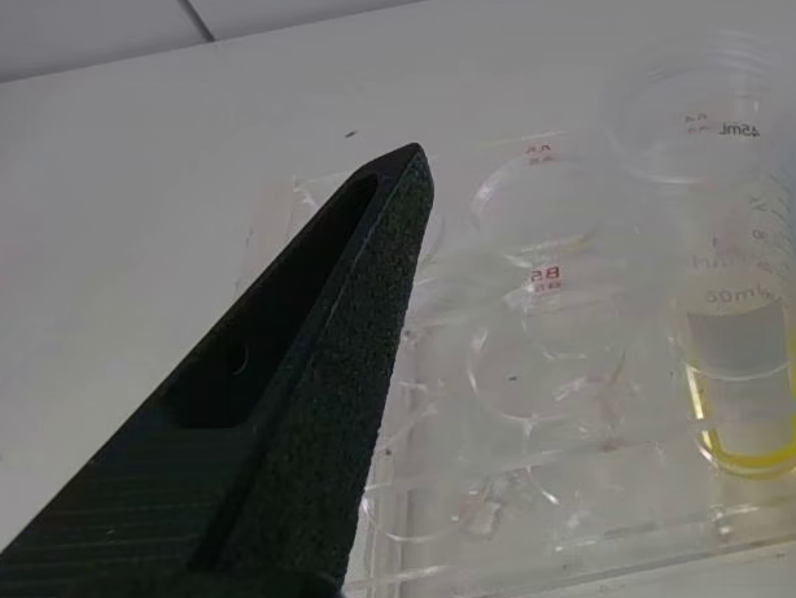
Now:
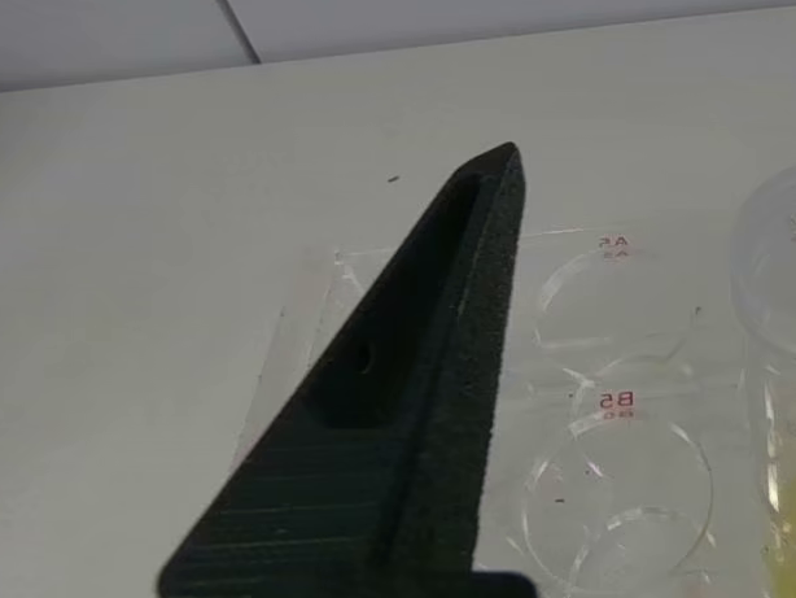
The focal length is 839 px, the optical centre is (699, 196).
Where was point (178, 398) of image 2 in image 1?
[170, 343]
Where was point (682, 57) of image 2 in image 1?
[614, 0]
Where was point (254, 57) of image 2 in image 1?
[208, 35]
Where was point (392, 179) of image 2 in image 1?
[349, 134]
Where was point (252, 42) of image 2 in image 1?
[205, 22]
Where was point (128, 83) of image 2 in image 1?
[90, 69]
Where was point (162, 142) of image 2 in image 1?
[129, 119]
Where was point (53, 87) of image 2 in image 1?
[18, 78]
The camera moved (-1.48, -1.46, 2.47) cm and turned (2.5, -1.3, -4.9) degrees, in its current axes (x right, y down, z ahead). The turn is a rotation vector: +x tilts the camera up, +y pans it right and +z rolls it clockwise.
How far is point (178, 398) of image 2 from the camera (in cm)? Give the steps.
Match in image 1: (170, 343)
Lens distortion: small
Without the rotation = (170, 343) rotated by (-2.5, 1.3, 4.9) degrees = (180, 334)
Shift in y = 334 - 398 = -64 px
Pixels from centre = 334 - 196 = 138 px
Depth = (focal length * move down - pixels from centre * move ahead) / shift = (839 * (-1.46) - 138 * 2.47) / (-64) = (-1224.94 - 340.86) / (-64) = -1565.8 / (-64) = 24.5 cm
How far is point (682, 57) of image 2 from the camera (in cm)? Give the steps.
Match in image 1: (614, 0)
Lens distortion: small
Without the rotation = (614, 0) rotated by (-2.5, 1.3, 4.9) degrees = (649, 33)
Shift in x = 649 - 682 = -33 px
Pixels from centre = 649 - 699 = -50 px
Depth = (focal length * move right - pixels from centre * move ahead) / shift = (839 * (-1.48) - (-50) * 2.47) / (-33) = (-1241.72 - (-123.5)) / (-33) = -1118.22 / (-33) = 33.9 cm
